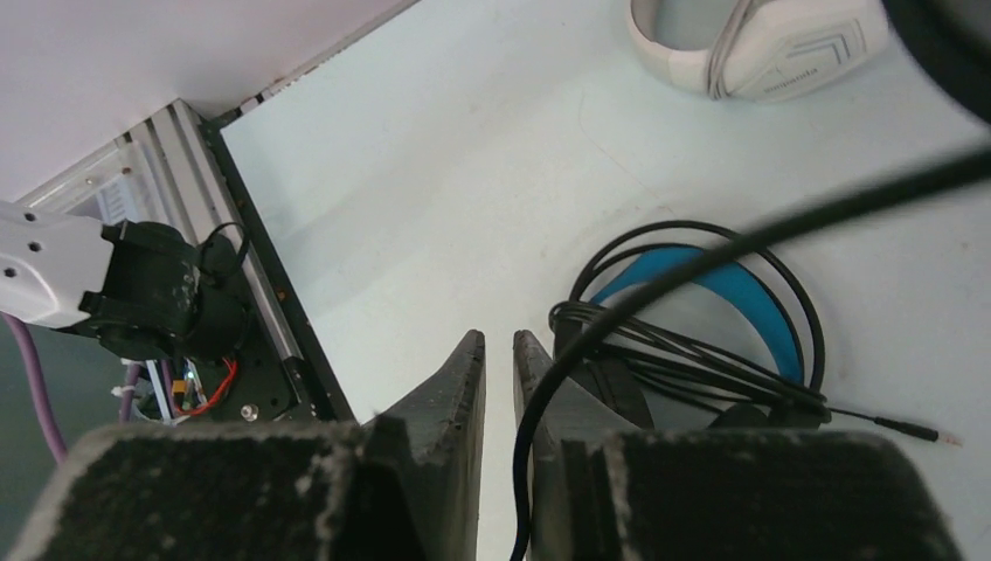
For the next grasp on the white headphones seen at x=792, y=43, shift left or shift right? right
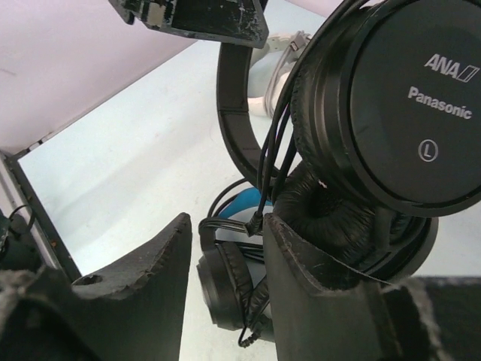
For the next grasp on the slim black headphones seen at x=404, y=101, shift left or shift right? right
